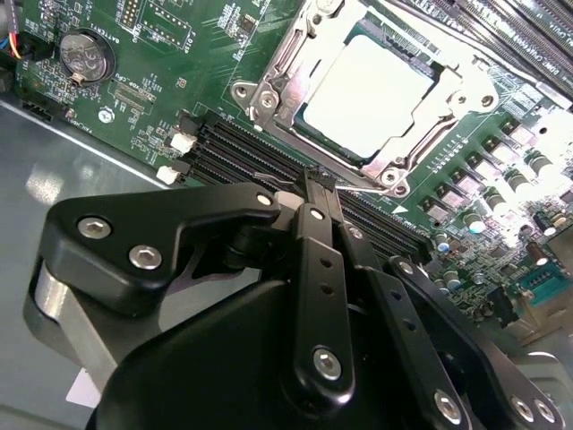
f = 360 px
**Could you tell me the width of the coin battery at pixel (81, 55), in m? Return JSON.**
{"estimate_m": 0.023}

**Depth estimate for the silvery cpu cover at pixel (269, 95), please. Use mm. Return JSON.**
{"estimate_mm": 155}

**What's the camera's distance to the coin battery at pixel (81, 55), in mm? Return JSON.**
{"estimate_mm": 153}

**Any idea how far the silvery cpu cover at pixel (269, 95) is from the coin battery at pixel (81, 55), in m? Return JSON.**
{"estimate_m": 0.084}

